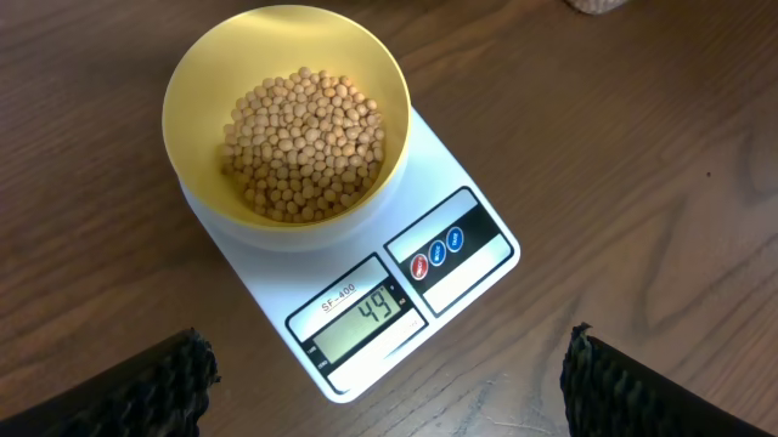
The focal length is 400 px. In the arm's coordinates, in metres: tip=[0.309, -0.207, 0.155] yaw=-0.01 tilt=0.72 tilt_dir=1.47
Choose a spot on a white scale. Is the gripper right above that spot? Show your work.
White scale: at (364, 302)
Where the gripper would land: (370, 338)
Offset right in the picture ~ -0.004 m
Offset up in the picture ~ 0.021 m
Picture right, in the arm's axes = (cos(yaw), sin(yaw)) = (cos(-0.01), sin(-0.01)) = (1.000, -0.010)
Picture up, in the arm's axes = (-sin(yaw), cos(yaw)) = (0.010, 1.000)
Move = offset right * picture right + offset up * picture up = -0.004 * (1.000, -0.010) + 0.021 * (0.010, 1.000) = (-0.004, 0.021) m
Goal = tip + move = (0.309, -0.207) + (-0.004, 0.021) = (0.305, -0.186) m
Length of the move = sqrt((-0.004)**2 + 0.021**2) = 0.021 m
Lined up (within 0.02 m)? 0.021 >= 0.02, so no
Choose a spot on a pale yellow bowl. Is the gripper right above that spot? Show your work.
Pale yellow bowl: at (286, 90)
Where the gripper would land: (370, 338)
Offset right in the picture ~ -0.054 m
Offset up in the picture ~ 0.143 m
Picture right, in the arm's axes = (cos(yaw), sin(yaw)) = (cos(-0.01), sin(-0.01)) = (1.000, -0.010)
Picture up, in the arm's axes = (-sin(yaw), cos(yaw)) = (0.010, 1.000)
Move = offset right * picture right + offset up * picture up = -0.054 * (1.000, -0.010) + 0.143 * (0.010, 1.000) = (-0.053, 0.144) m
Goal = tip + move = (0.309, -0.207) + (-0.053, 0.144) = (0.256, -0.063) m
Length of the move = sqrt((-0.053)**2 + 0.144**2) = 0.153 m
Lined up (within 0.02 m)? 0.153 >= 0.02, so no
